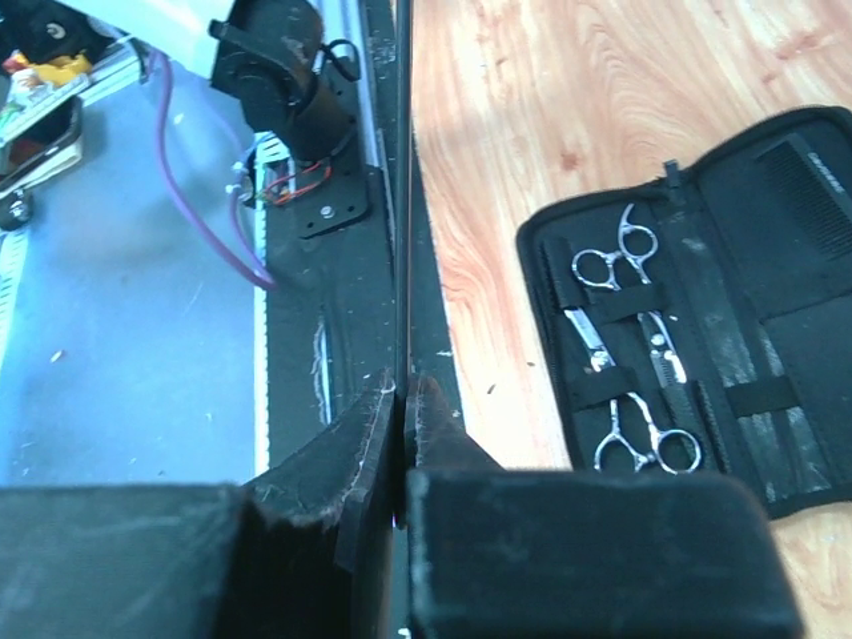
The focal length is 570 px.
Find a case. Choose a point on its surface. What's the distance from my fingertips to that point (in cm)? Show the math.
Where the fingertips would meet: at (403, 385), depth ~ 14.9 cm
Case: at (830, 325), depth ~ 30.4 cm
Ahead = object depth - fingertip depth = 30.4 - 14.9 = 15.5 cm
Right of the fingertips ~ 22.3 cm
Down from the fingertips ~ -1.3 cm
Total distance = sqrt(ahead**2 + right**2 + down**2) = sqrt(15.5**2 + 22.3**2 + (-1.3)**2) = 27.2 cm
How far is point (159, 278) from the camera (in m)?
0.558
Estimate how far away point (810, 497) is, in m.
0.282
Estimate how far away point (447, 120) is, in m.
0.491
